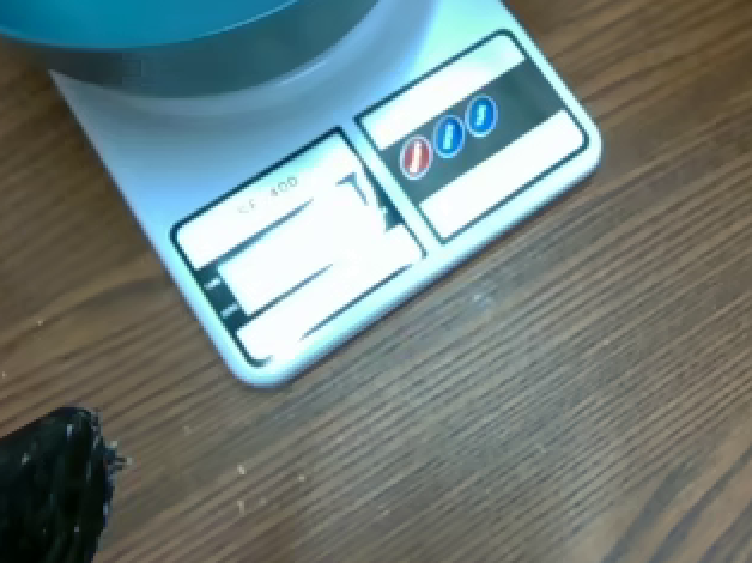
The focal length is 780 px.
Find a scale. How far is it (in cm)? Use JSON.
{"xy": [319, 185], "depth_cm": 26.8}
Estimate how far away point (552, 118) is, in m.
0.286
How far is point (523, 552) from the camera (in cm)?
24.7
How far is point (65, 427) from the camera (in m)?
0.087
